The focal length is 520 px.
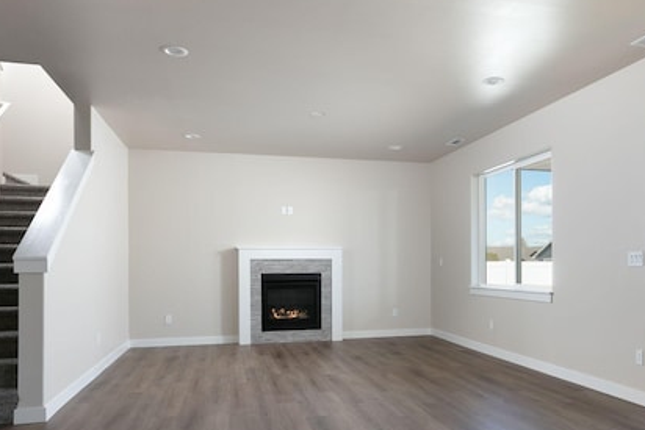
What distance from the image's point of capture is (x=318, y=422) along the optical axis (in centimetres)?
344

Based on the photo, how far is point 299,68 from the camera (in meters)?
4.16

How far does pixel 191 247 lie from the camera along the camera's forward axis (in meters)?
7.24

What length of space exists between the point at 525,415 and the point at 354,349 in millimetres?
3244

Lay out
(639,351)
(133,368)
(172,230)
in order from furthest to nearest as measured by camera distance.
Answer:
1. (172,230)
2. (133,368)
3. (639,351)

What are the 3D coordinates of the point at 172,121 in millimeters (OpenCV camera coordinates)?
(-1556, -969, 5750)

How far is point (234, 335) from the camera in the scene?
721 cm

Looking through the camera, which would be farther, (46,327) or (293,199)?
(293,199)

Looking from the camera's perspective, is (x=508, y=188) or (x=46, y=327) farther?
(x=508, y=188)

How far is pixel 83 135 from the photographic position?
5.34m

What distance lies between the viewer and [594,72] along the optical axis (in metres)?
4.11

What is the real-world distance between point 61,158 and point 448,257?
5.24 m

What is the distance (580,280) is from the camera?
442 centimetres

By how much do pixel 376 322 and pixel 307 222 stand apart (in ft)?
5.92

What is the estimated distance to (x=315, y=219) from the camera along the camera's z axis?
760 cm

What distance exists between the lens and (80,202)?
15.9 ft

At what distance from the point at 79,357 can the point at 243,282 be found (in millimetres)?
2736

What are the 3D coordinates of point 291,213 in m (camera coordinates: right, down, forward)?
(-0.42, -0.01, 7.55)

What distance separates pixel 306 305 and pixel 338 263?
0.78 m

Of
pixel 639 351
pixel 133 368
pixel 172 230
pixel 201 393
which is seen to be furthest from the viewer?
pixel 172 230

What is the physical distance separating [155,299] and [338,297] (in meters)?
2.46

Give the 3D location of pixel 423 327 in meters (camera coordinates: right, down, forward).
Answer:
(1.55, 1.73, 7.73)

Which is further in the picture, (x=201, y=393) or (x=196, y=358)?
(x=196, y=358)
